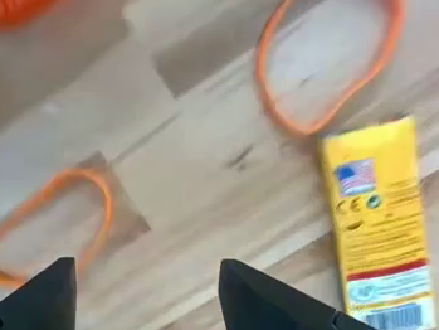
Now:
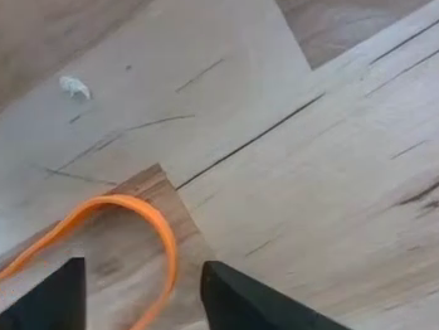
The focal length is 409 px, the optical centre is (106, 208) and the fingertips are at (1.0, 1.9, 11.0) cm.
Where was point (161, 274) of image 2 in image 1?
[104, 217]
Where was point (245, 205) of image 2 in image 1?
[148, 173]
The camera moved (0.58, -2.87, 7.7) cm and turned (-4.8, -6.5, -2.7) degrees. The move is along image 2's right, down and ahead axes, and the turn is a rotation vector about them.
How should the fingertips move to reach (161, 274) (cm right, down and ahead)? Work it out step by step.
Same point in image 1: (104, 217)
Lens distortion: small
Without the rotation = (104, 217) rotated by (4.8, 6.5, 2.7) degrees = (151, 184)
Parallax in y = 184 − 274 = -90 px
Pixels from centre = 184 − 208 = -24 px
Depth = (focal length × move down − pixels from centre × move ahead) / parallax = (409 × (-2.87) − (-24) × 7.7) / (-90) = (-1173.83 − (-184.8)) / (-90) = -989.03 / (-90) = 11.0 cm
Right of the camera = (x − centre x) × depth / focal length = (161 − 106) × 11.0 / 409 = 1.5 cm
Down from the camera = (y − centre y) × depth / focal length = (274 − 208) × 11.0 / 409 = 1.8 cm
From the fingertips = (right, down, depth) − fingertips = (1.5, 1.8, 11.0) − (1.0, 1.9, 11.0) = (0.5, -0.1, 0.0) cm
Between the fingers? yes
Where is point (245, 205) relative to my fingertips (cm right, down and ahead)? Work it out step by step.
Same point in image 1: (148, 173)
Lens distortion: small
Without the rotation = (148, 173) rotated by (4.8, 6.5, 2.7) degrees = (199, 140)
Parallax in y = 140 − 205 = -65 px
Pixels from centre = 140 − 208 = -68 px
Depth = (focal length × move down − pixels from centre × move ahead) / parallax = (409 × (-2.87) − (-68) × 7.7) / (-65) = (-1173.83 − (-523.6)) / (-65) = -650.23 / (-65) = 10.0 cm
Right of the camera = (x − centre x) × depth / focal length = (245 − 106) × 10.0 / 409 = 3.4 cm
Down from the camera = (y − centre y) × depth / focal length = (205 − 208) × 10.0 / 409 = -0.1 cm
From the fingertips = (right, down, depth) − fingertips = (3.4, -0.1, 10.0) − (1.0, 1.9, 11.0) = (2.4, -2.0, -1.0) cm
Between the fingers? no
